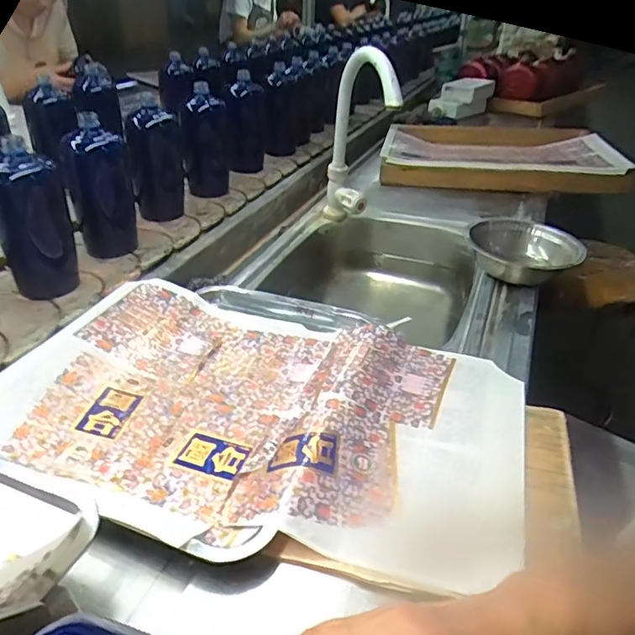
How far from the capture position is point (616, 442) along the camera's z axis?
104.1 cm

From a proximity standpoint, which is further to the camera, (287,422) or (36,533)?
(287,422)

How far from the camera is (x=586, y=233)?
1.530 metres

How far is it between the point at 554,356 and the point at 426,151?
64.2 centimetres

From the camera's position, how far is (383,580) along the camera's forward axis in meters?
0.376

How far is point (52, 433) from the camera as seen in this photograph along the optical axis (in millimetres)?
484

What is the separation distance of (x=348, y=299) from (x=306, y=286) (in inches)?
3.41

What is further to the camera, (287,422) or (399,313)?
(399,313)

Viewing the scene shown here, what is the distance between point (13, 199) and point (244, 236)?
0.361 metres

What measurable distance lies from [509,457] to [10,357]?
512 mm

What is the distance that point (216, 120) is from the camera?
1.001 m

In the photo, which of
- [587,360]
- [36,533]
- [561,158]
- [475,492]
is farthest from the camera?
[587,360]

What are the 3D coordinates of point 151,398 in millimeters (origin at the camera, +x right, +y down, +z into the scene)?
(-168, 82, 535)

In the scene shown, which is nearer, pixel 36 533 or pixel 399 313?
pixel 36 533

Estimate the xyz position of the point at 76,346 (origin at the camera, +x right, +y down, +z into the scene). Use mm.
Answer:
(-261, 31, 570)

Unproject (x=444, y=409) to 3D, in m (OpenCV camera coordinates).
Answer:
(0.128, 0.092, 0.528)

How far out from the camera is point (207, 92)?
94.9 cm

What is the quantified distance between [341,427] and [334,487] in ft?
0.209

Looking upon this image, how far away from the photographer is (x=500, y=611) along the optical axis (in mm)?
251

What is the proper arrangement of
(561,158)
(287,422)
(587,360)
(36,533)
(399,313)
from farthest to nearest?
1. (587,360)
2. (561,158)
3. (399,313)
4. (287,422)
5. (36,533)

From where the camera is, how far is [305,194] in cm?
110.4

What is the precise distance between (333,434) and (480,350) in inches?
9.25

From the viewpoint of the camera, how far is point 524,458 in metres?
0.467
